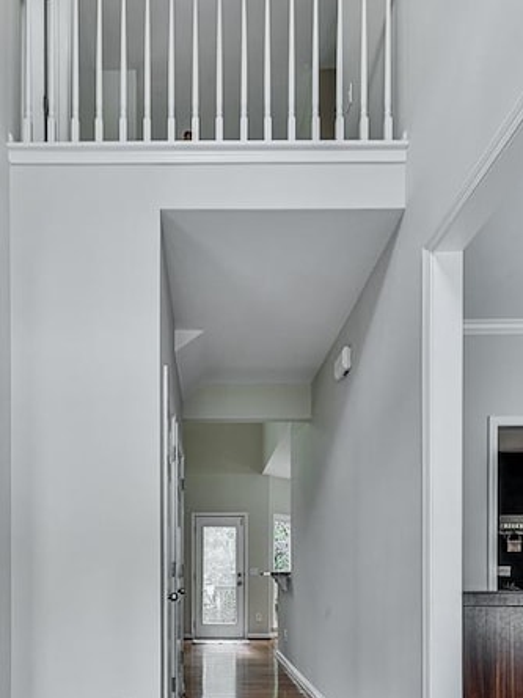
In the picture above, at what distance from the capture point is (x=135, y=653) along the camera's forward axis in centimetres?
384

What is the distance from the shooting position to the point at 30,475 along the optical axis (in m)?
3.96

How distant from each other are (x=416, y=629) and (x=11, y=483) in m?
1.87

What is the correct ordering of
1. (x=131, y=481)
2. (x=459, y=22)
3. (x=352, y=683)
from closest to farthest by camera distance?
(x=459, y=22) → (x=131, y=481) → (x=352, y=683)

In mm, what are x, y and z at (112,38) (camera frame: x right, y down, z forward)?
(-1179, -2416, 7332)

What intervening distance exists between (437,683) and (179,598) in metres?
2.74

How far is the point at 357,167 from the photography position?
13.7 feet

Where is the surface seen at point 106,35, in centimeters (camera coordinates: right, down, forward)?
(-123, -245, 735)

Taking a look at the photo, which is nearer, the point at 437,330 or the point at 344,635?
the point at 437,330

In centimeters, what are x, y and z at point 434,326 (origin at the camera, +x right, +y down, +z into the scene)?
(71, -9, 376)

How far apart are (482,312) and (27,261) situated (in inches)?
118

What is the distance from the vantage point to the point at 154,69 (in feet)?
26.2

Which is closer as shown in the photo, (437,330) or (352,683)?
(437,330)

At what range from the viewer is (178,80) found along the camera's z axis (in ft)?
26.6

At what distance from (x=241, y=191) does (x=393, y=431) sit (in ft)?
4.33

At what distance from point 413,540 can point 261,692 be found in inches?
151

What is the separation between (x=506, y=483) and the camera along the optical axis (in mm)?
10425

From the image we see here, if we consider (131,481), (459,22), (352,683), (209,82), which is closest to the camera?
(459,22)

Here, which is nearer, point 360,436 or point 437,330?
point 437,330

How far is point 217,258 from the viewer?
4808 mm

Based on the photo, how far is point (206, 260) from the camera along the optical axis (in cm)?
484

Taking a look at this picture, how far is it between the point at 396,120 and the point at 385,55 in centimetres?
31

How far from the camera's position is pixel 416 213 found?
13.0 ft
